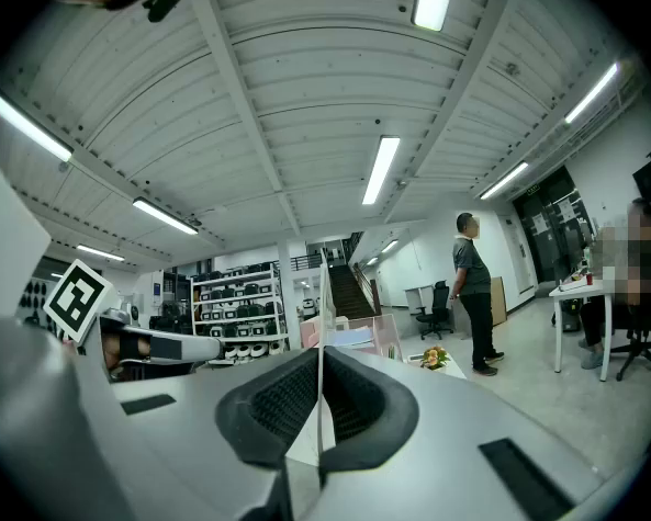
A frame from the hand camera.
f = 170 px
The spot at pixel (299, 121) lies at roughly 140 cm from the camera.
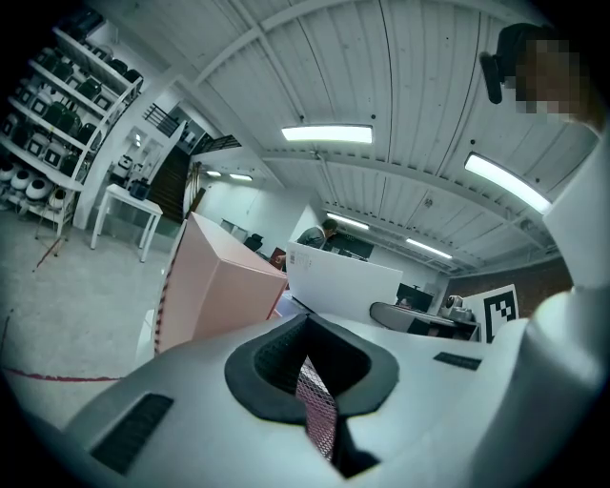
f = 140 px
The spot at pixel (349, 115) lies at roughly 140 cm from the camera.
